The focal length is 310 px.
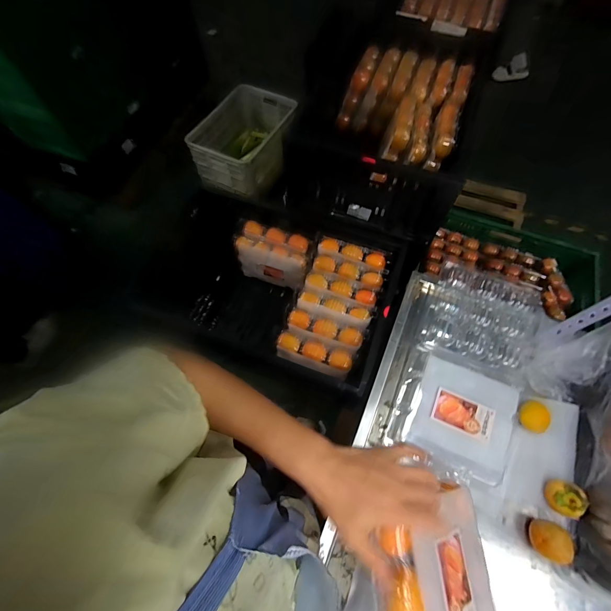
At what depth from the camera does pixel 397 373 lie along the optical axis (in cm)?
62.2

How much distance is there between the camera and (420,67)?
895 millimetres

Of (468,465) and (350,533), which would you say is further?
(468,465)

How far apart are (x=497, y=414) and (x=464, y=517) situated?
21.2 centimetres

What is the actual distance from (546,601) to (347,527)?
1.519 ft

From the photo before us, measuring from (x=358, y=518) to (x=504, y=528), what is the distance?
392mm

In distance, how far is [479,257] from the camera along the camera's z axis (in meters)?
1.162

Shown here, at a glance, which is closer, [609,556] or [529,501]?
[609,556]

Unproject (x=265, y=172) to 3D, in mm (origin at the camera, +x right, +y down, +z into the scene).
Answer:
(-234, -775, 1800)

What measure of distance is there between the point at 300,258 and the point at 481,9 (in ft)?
3.635

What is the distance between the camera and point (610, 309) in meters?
0.474

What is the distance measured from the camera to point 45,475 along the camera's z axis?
0.483 ft

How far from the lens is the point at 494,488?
0.516 metres

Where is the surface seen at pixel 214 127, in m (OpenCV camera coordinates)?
(-0.585, -1.148, 1.985)

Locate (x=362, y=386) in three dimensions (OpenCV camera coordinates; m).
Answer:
(0.117, 0.166, 0.629)

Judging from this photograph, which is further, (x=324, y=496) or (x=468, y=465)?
(x=468, y=465)

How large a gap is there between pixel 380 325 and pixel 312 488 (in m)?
0.443

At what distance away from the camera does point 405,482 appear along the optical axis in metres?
0.314

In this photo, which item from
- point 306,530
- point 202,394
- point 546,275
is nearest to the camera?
point 202,394

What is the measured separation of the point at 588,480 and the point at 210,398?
62.5 cm

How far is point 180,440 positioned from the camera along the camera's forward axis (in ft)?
0.848

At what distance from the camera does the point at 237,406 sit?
0.331 metres

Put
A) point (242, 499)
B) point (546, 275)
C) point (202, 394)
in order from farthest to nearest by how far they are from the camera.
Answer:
point (546, 275), point (202, 394), point (242, 499)
